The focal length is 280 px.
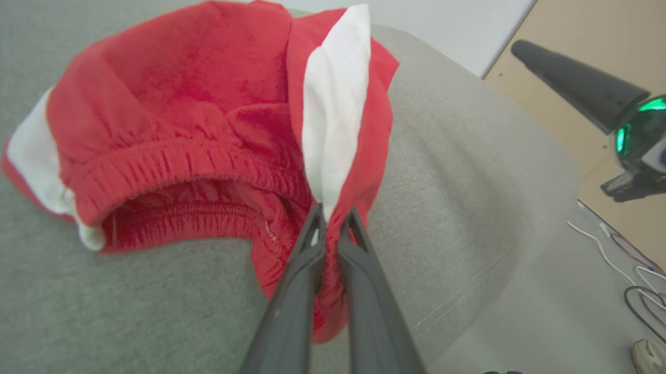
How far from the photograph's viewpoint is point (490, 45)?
1154mm

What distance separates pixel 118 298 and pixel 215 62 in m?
0.133

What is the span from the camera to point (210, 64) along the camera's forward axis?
0.161 metres

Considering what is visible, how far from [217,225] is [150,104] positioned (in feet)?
0.235

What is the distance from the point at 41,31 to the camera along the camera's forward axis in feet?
0.631

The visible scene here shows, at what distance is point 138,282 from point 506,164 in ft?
1.220

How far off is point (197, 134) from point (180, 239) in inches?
2.18

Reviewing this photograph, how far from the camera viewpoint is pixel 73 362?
0.094m

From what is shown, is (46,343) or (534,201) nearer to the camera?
(46,343)

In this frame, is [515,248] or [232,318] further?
[515,248]

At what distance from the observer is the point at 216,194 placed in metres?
0.149

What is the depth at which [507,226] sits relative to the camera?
26.5 cm

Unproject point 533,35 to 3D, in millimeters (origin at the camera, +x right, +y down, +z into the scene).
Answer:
(786, -596, 1092)

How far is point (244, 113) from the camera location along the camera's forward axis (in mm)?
160

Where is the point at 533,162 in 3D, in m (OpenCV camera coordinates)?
(0.269, -0.033, 0.370)

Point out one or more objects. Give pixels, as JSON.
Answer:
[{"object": "glossy black housing", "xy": [640, 158]}]

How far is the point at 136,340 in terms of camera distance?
4.16 inches

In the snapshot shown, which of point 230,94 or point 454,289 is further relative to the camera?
point 454,289
